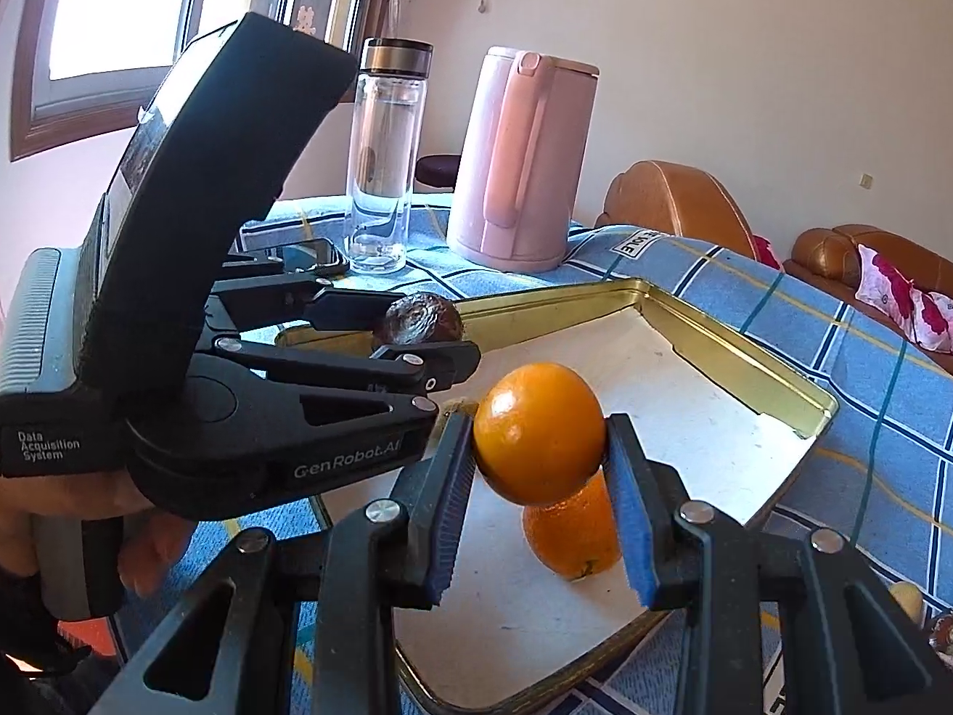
1. If the robot picked up the tray at (709, 402), which horizontal direction would it need to carry it to reach the orange at (539, 432)?
Left.
2. Which way across the photo must the pink jug at (515, 192) be dragged so that it reaches the tray at (709, 402)? Answer right or left.
Right.
3. On the screen, which way vertically is the tray at (709, 402) from the pink jug at (515, 192)? Up or down?
Down.
4. Quick one: is the pink jug at (515, 192) closer to the lens than the orange at (539, 432), or farther?
Farther.
5. With the camera as the reference point, is the tray at (709, 402) farther or closer than the orange at (539, 432)?
Farther.
6. Is the orange at (539, 432) less broad than 0.07 m?
Yes.
